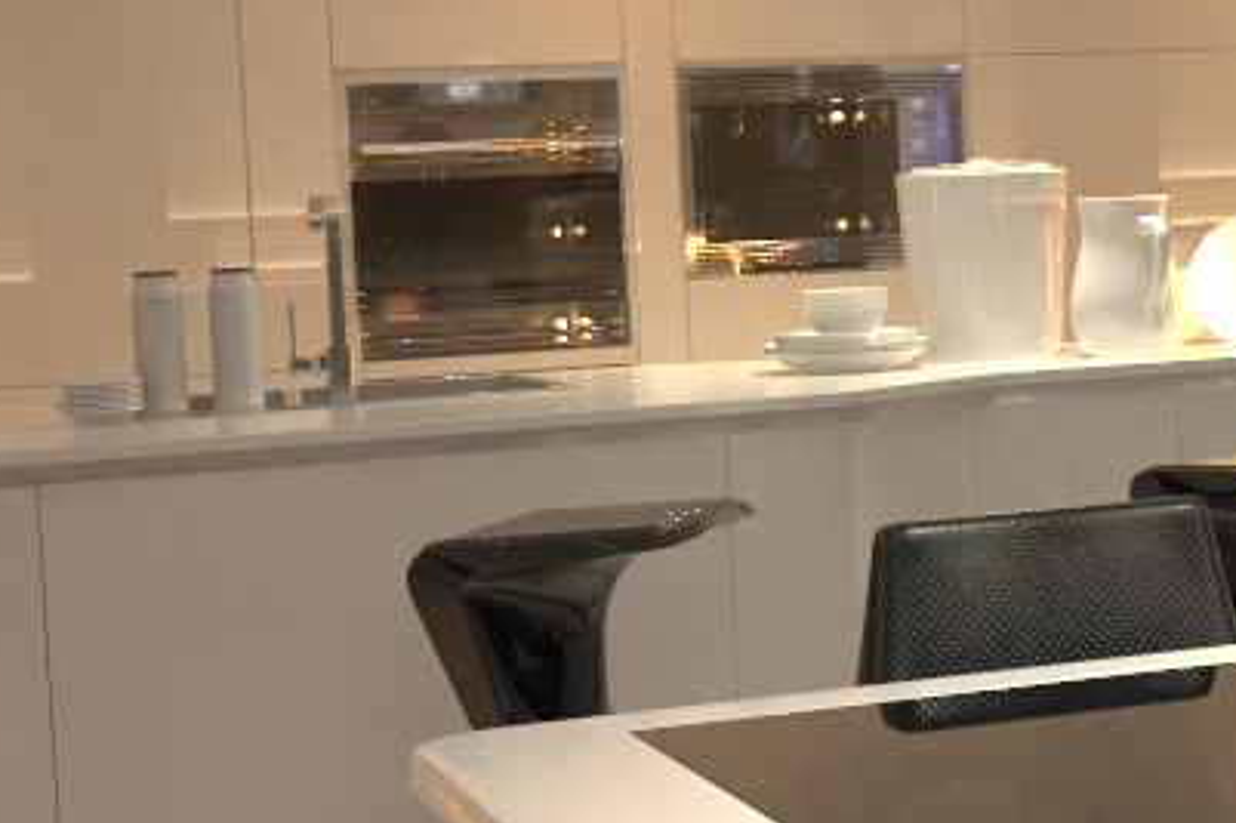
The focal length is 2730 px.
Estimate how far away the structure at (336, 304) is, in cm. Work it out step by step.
Edge pixels: (326, 196), (335, 402)
Actual span ≈ 30.5 cm
Span in the image = √((335 − 326)² + (402 − 196)²) = 206 px
Depth = focal length × actual span ÷ span in the image = 2730 × 30.5 ÷ 206 = 404.2 cm
